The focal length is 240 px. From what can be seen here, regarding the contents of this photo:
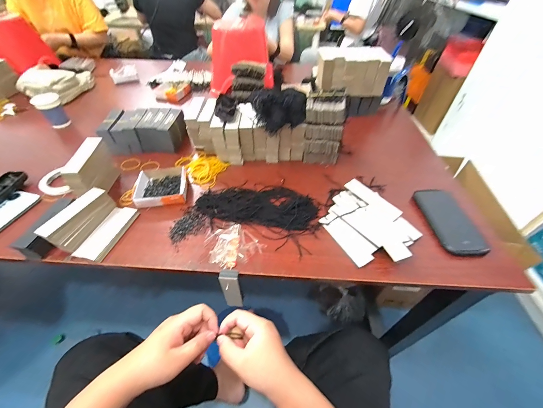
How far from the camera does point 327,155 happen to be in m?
0.634

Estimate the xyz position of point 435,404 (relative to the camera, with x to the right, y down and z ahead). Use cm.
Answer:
(106.3, 129.7, 152.5)

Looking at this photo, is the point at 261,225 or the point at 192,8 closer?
the point at 261,225

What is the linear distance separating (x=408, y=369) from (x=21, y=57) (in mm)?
2895

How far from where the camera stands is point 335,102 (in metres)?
0.580

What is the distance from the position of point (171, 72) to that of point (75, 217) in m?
0.995

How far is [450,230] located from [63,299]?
162.9 cm

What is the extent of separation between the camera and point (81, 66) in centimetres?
116.9

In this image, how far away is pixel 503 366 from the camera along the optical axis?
4.220 ft

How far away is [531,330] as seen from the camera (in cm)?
122.5

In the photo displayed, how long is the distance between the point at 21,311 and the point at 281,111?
62.11 inches

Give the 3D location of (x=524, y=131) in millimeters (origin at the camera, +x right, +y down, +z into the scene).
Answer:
(1401, -400, 1302)

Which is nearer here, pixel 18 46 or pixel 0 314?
pixel 18 46

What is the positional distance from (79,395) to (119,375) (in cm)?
5.4

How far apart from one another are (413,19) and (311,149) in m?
1.530

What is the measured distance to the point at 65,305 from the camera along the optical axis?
116.7 cm

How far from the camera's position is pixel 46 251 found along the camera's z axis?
18.21 inches

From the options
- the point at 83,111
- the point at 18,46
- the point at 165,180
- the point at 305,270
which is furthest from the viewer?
the point at 18,46

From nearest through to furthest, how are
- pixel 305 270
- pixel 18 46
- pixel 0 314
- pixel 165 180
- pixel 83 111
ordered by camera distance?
pixel 305 270, pixel 165 180, pixel 83 111, pixel 18 46, pixel 0 314

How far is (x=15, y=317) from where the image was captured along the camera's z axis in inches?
44.99

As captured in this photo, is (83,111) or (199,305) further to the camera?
(83,111)

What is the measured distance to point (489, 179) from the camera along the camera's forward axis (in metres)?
1.515

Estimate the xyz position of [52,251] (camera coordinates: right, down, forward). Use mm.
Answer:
(-426, 93, 459)
